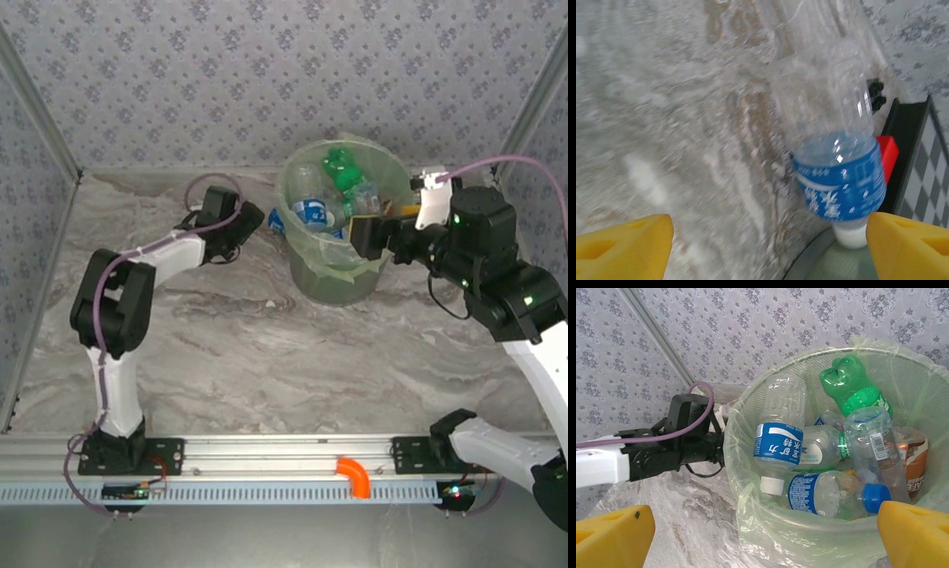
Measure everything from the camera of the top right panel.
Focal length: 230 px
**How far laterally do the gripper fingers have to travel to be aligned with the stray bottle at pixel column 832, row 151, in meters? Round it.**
0.04 meters right, approximately.

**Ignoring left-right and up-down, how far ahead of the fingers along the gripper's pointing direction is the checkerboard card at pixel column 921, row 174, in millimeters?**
Around 170 millimeters forward.

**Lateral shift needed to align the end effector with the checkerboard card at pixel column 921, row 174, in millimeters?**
Maybe 191 millimeters right.

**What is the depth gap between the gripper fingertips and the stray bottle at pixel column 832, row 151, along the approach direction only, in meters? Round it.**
0.06 meters in the pointing direction.

